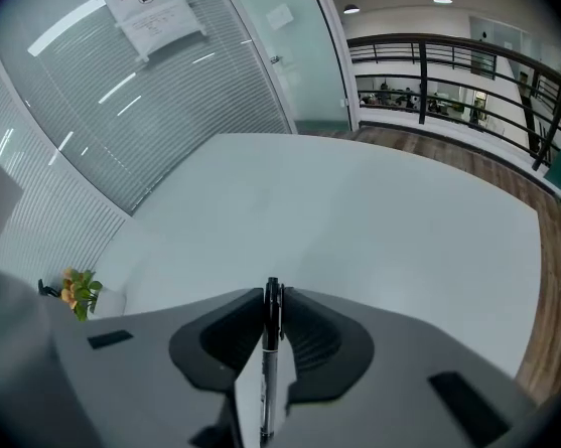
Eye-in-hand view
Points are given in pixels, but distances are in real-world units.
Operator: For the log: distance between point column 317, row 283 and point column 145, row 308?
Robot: 292 millimeters
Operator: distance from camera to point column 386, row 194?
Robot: 153 millimeters
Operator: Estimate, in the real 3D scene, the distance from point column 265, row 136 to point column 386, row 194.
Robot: 341 millimeters
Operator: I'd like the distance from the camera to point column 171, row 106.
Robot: 476 millimeters
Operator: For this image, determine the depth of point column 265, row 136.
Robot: 373 millimeters
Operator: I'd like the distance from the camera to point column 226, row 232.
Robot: 218 millimeters
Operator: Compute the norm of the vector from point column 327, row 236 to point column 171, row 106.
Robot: 824 millimeters
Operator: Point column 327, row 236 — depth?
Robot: 155 millimeters
